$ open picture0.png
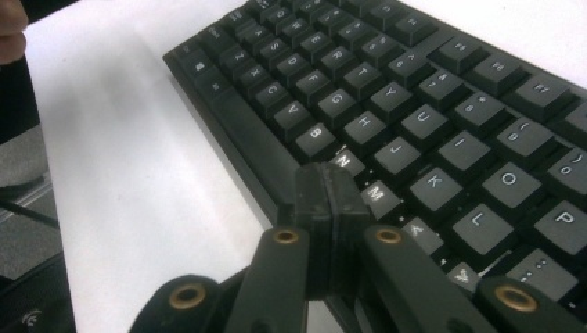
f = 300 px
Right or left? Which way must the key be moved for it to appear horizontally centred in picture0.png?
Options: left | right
left
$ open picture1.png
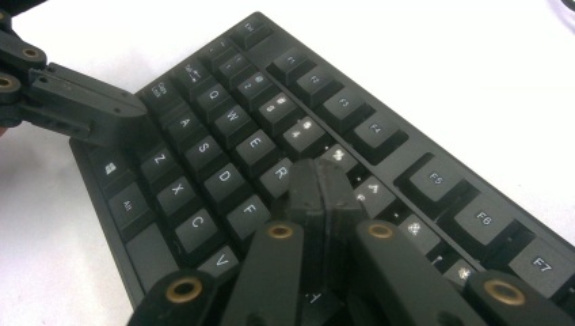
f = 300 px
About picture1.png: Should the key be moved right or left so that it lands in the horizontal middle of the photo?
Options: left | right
right
